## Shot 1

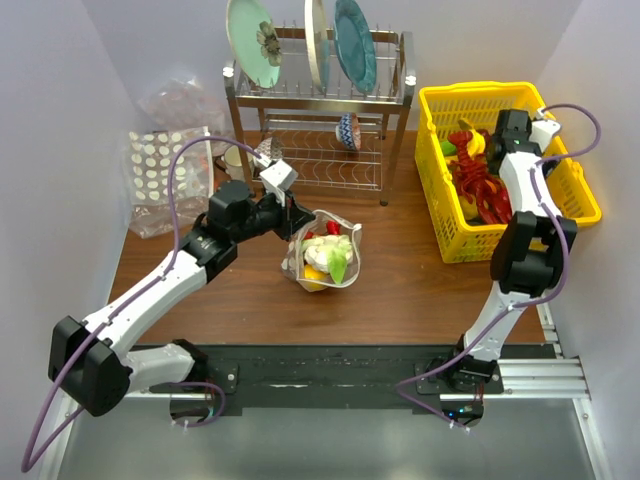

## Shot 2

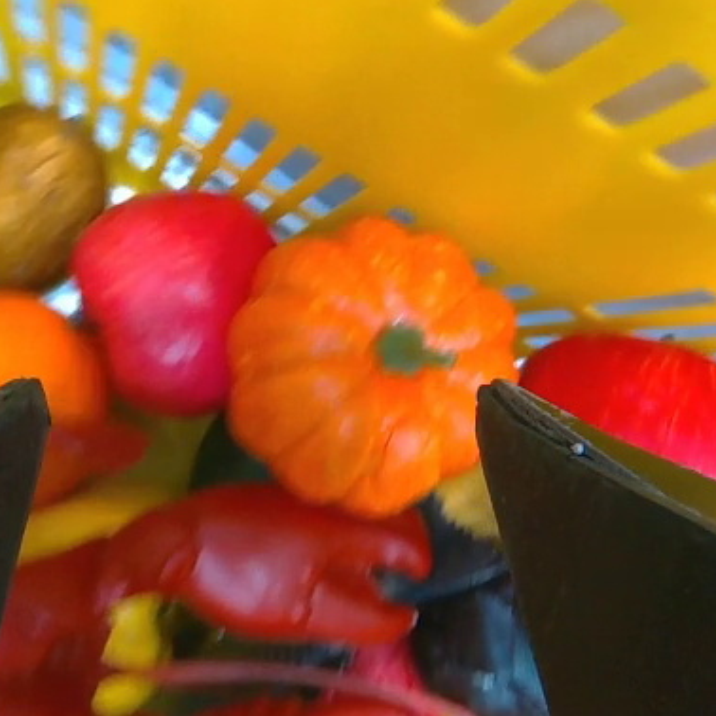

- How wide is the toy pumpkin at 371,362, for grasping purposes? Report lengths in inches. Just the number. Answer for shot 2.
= 2.9
